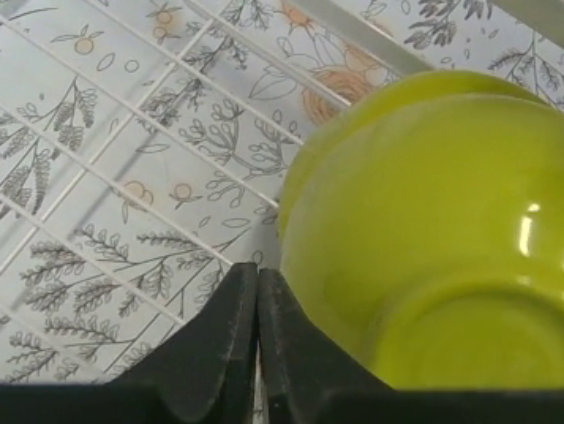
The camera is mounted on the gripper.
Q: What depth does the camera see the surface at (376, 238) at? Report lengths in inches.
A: 5.6 inches
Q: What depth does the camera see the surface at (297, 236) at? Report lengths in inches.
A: 6.4 inches
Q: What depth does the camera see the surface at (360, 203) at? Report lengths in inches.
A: 5.8 inches
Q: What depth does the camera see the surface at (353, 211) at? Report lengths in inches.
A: 5.8 inches
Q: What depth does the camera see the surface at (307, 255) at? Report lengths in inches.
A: 6.1 inches
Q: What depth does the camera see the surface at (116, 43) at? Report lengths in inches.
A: 10.9 inches
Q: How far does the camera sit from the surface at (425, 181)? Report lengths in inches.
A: 5.6 inches
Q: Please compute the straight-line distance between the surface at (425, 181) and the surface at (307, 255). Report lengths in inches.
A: 1.4 inches
